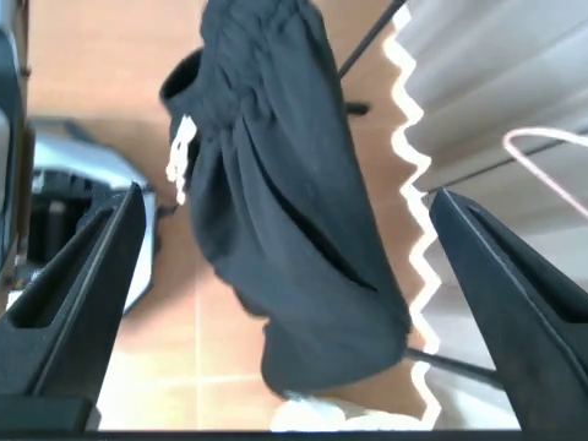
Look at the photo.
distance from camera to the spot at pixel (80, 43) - 1.165 m
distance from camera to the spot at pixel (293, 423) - 1.137 m
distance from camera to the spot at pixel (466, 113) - 1.187 m
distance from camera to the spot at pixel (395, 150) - 1.353 m
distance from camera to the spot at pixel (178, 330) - 1.144 m
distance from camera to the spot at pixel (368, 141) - 1.338 m
